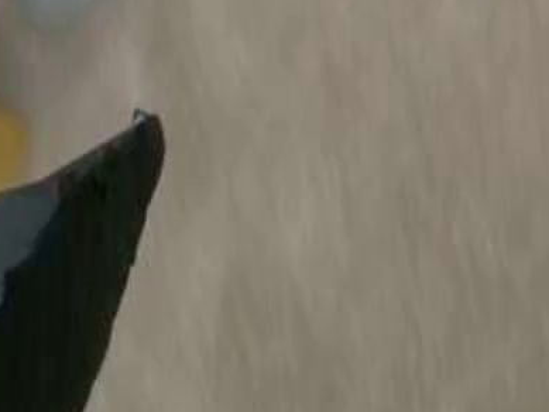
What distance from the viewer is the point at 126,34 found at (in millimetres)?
859

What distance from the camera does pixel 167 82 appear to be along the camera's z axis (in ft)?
2.522

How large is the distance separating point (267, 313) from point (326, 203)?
0.285 feet

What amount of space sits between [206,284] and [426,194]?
0.247m

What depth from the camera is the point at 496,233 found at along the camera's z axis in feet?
1.409

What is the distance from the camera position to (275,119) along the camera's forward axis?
62.0 cm

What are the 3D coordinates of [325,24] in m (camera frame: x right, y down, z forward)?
(0.045, -0.119, 0.593)

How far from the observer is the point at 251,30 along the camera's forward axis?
2.210ft

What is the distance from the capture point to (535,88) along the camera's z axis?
42.4cm

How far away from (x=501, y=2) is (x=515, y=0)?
11mm

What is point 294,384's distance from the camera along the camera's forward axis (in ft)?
1.788

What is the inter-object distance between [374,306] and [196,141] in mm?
275

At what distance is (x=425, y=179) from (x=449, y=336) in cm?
8.7

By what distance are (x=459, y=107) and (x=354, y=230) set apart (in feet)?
0.361

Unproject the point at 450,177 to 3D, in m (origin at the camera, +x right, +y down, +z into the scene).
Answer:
(0.122, -0.015, 0.465)

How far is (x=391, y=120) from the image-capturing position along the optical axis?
0.516 m

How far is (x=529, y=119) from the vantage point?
16.65 inches

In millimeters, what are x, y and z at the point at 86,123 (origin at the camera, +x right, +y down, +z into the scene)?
(-225, -78, 885)
